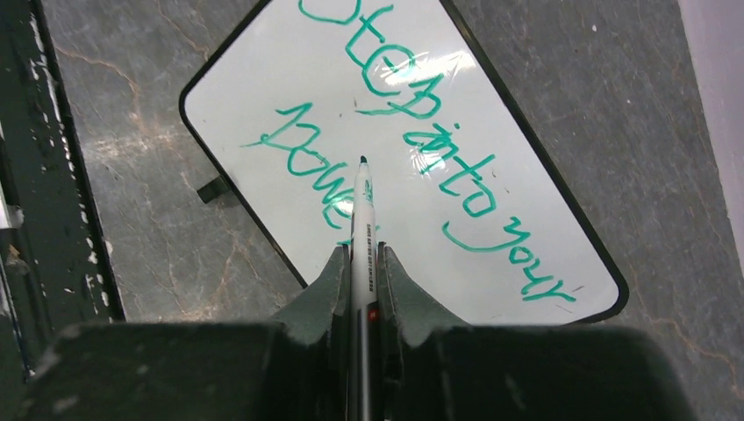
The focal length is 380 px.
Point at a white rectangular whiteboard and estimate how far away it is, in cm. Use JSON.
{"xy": [339, 79], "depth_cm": 24.9}
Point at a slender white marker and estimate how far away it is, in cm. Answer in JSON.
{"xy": [365, 363], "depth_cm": 9.7}
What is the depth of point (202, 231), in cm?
32.1
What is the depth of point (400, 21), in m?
0.23
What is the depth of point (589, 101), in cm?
44.4
